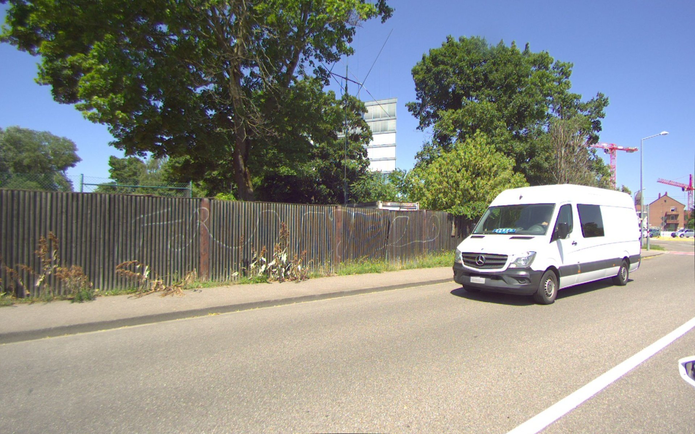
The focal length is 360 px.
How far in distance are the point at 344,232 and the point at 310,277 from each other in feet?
6.49

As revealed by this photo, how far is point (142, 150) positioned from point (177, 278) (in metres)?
9.39

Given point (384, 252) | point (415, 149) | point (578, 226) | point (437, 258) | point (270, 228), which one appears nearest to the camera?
point (578, 226)

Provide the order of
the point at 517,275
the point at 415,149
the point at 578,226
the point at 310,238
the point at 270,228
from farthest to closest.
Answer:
1. the point at 415,149
2. the point at 310,238
3. the point at 270,228
4. the point at 578,226
5. the point at 517,275

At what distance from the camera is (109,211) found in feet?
25.1

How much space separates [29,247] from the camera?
6.90 m

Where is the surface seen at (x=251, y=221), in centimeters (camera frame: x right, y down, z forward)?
(-264, 5, 956)

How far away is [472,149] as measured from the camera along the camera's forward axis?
62.7ft

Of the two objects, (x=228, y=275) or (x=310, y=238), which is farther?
(x=310, y=238)

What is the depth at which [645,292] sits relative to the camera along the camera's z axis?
828 centimetres

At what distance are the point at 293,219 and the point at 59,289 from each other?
5413 millimetres

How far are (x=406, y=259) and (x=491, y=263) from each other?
16.6 feet

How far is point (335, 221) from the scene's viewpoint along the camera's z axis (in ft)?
36.6

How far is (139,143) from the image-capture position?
14312mm

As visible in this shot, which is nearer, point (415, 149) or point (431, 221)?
point (431, 221)

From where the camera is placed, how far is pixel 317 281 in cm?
917

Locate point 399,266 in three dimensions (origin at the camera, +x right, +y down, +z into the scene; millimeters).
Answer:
(1716, 1541, 12322)

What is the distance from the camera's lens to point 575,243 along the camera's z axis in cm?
809

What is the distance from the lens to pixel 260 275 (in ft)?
30.4

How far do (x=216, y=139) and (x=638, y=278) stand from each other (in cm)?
1658

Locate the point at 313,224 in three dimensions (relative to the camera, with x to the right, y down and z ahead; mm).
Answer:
(-1103, 131, 10671)

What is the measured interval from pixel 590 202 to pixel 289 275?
805 cm
